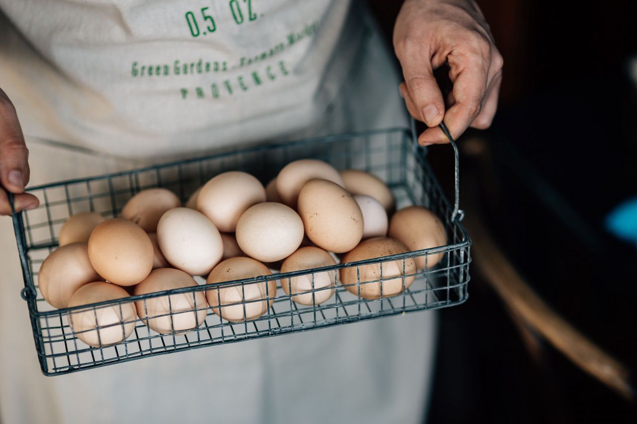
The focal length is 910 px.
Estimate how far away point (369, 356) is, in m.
0.968
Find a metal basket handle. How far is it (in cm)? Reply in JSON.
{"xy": [21, 250], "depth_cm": 59.4}
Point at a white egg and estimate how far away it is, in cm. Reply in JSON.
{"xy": [189, 240], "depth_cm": 66.2}
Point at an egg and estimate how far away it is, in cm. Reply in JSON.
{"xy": [375, 269], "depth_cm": 66.6}
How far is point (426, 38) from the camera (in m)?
0.721
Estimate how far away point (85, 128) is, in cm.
77.2
